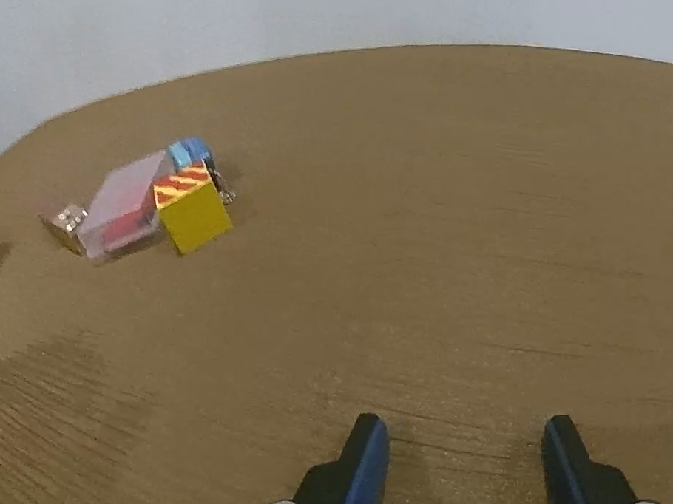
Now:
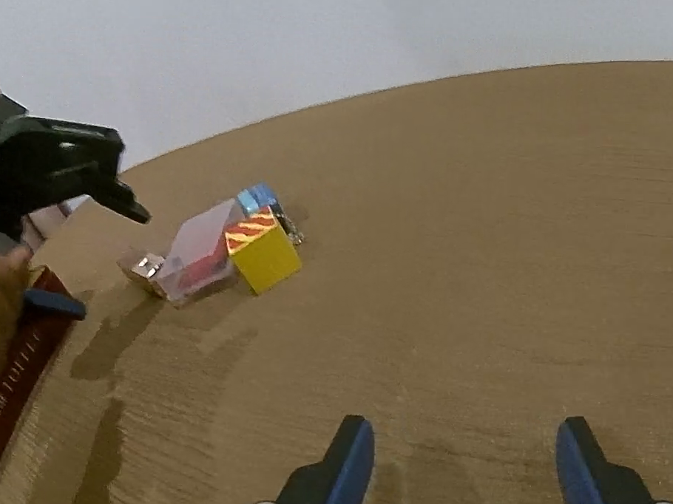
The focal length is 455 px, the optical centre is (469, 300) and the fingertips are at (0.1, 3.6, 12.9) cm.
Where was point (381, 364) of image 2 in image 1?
[321, 341]
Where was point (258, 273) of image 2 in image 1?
[185, 231]
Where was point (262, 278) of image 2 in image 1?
[189, 238]
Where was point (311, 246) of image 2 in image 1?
[242, 206]
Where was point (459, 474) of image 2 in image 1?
[409, 462]
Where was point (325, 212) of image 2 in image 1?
[260, 171]
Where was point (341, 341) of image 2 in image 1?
[277, 315]
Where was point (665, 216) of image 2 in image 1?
[618, 213]
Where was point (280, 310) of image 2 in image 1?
[209, 273]
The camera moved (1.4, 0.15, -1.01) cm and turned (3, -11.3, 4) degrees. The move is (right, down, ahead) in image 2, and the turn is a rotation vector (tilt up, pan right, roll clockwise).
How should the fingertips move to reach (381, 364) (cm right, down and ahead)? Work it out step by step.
Match in image 1: (321, 341)
Lens distortion: too large to triangulate
Depth by eye: about 18.8 cm
Right of the camera = (x - centre x) * depth / focal length = (381 - 469) * 18.8 / 455 = -3.6 cm
Down from the camera = (y - centre y) * depth / focal length = (364 - 300) * 18.8 / 455 = 2.6 cm
From the fingertips = (right, down, depth) - fingertips = (-3.6, 2.6, 18.8) - (0.1, 3.6, 12.9) = (-3.7, -1.0, 5.9) cm
Between the fingers? no
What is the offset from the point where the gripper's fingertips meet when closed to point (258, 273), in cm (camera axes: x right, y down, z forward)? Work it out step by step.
Match in image 1: (185, 231)
Lens distortion: too large to triangulate
Depth by eye: about 23.7 cm
Right of the camera: about -11.9 cm
Down from the camera: about -1.5 cm
From the fingertips = (right, down, depth) - fingertips = (-11.9, -1.5, 23.7) - (0.1, 3.6, 12.9) = (-12.0, -5.1, 10.8) cm
Between the fingers? no
